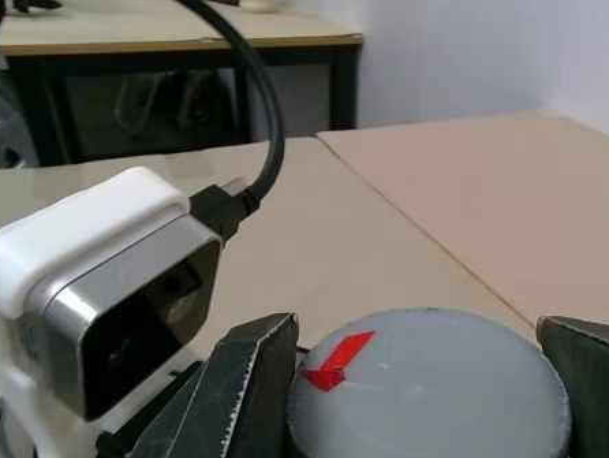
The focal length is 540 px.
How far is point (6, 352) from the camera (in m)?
0.12
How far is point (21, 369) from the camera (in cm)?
12.4
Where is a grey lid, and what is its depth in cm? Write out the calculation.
Pixel: (426, 421)
Edges: (290, 430), (570, 430)
Size in pixels = 570 − 290 = 280 px
Real size ≈ 4.2 cm
Depth = focal length × real size ÷ size in pixels = 540 × 4.2 ÷ 280 = 8.1 cm
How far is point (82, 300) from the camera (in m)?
0.10
